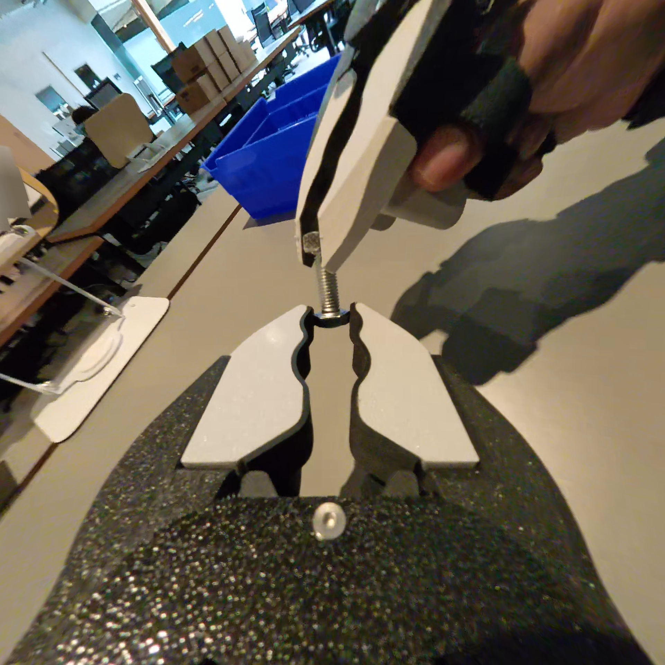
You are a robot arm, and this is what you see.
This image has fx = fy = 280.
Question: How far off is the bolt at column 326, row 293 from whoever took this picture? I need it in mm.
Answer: 131

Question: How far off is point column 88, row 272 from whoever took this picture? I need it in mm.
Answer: 1400

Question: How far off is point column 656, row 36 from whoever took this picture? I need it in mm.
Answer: 103

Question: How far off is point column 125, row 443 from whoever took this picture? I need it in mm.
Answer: 294

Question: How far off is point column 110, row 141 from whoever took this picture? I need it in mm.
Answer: 1483

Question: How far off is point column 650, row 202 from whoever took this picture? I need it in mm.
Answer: 197

